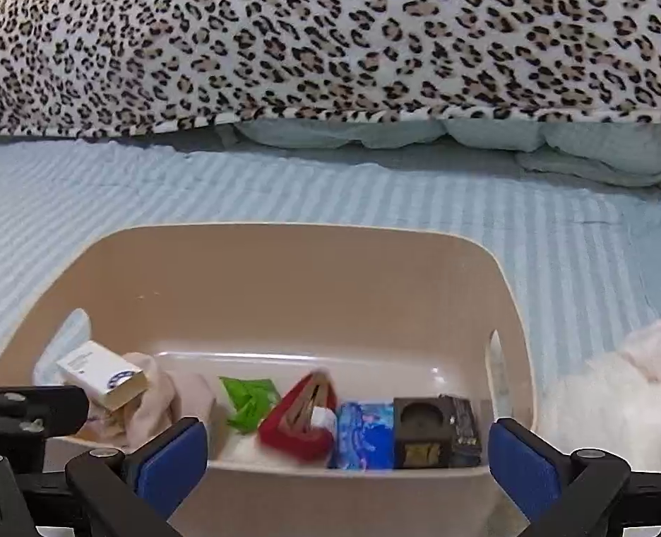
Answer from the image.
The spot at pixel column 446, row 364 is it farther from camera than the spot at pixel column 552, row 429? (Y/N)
Y.
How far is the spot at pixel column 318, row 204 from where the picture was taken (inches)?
Around 24.2 inches.
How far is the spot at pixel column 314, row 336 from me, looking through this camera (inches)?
Around 16.1 inches.
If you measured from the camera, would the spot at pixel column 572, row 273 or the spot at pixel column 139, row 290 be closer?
The spot at pixel column 139, row 290.
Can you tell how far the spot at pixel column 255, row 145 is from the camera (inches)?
Around 29.7 inches.
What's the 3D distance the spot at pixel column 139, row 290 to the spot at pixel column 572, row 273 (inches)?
Around 16.1 inches.
